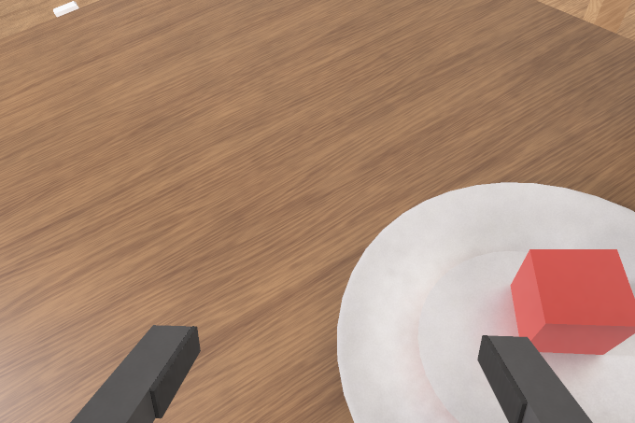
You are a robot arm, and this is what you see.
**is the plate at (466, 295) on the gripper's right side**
Yes.

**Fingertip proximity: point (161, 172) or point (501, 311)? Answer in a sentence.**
The jaws are nearer to one of point (161, 172) and point (501, 311), namely point (501, 311).

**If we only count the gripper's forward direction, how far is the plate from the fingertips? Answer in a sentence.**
Only counting the approach direction, the plate is forward of the fingertip plane by 2.7 in.

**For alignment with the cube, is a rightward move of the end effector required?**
Yes.

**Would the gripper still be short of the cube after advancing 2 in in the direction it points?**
No.

